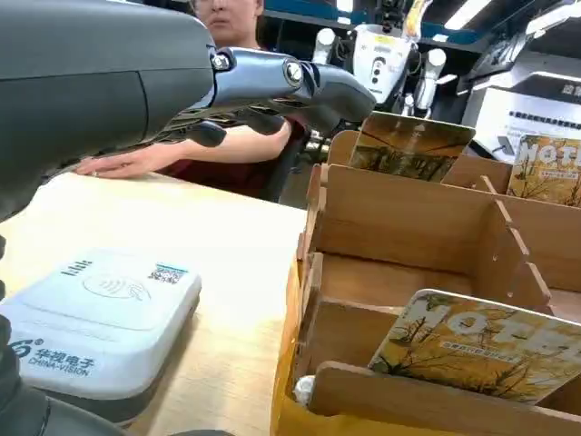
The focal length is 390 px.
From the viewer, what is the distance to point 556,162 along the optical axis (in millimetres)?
229

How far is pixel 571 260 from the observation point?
228 millimetres

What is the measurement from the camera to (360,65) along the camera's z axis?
69.12 inches

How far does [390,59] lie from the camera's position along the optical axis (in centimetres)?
173.1

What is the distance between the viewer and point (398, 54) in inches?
67.86
